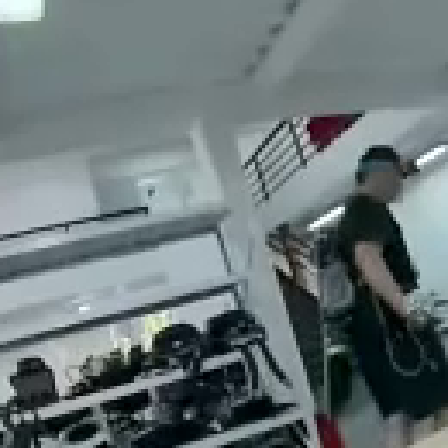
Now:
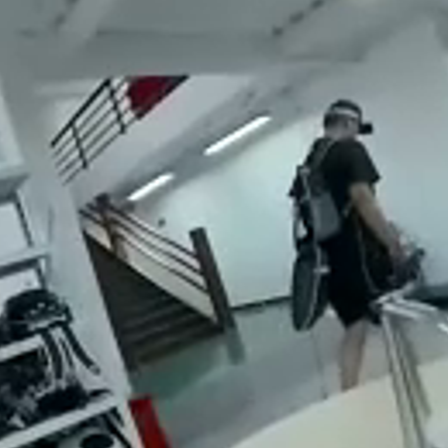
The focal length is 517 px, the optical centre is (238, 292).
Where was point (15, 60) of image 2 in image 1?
[215, 105]
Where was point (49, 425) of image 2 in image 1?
[240, 432]
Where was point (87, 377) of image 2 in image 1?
[279, 390]
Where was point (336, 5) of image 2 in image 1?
out of view
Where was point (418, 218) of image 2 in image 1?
out of view
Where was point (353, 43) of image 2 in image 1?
out of view
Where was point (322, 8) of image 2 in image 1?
out of view
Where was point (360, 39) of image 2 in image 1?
out of view
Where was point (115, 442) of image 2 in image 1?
out of view
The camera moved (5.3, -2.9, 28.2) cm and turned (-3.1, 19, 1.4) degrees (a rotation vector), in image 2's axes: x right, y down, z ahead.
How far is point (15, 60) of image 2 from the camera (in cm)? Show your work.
Same point in image 1: (215, 105)
Lens distortion: too large to triangulate
Depth by eye ≈ 301.7 cm
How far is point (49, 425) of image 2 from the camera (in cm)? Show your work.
Same point in image 1: (240, 432)
Lens distortion: too large to triangulate
Depth by eye ≈ 241.6 cm
